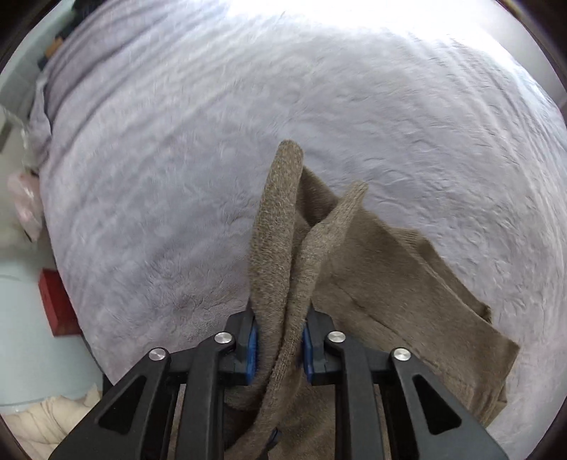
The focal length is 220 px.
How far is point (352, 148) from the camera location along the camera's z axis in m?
0.22

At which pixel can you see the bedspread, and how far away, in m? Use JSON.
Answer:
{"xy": [177, 177], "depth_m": 0.249}

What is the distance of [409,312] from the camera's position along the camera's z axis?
167 millimetres

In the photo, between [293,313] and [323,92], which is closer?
[293,313]

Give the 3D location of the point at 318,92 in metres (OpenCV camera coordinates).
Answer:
(0.055, -0.203, 0.245)

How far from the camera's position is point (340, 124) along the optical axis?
229mm

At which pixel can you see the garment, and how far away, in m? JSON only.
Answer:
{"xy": [408, 301], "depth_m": 0.170}

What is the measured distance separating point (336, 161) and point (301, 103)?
0.342ft

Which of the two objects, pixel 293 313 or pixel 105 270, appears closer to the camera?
pixel 293 313

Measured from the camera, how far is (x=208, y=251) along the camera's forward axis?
21.8 cm

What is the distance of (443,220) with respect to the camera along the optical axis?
0.18 meters

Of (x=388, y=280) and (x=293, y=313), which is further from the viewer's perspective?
(x=388, y=280)

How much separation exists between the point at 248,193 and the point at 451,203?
228mm

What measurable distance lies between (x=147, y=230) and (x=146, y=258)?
0.04 m

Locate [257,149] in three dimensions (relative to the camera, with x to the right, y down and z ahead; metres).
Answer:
(-0.024, -0.107, 0.239)

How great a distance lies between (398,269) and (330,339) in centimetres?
12.9

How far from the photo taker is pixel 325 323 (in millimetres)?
99

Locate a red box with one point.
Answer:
[57, 304]

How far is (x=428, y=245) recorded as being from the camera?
175 mm

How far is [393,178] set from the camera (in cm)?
20.2
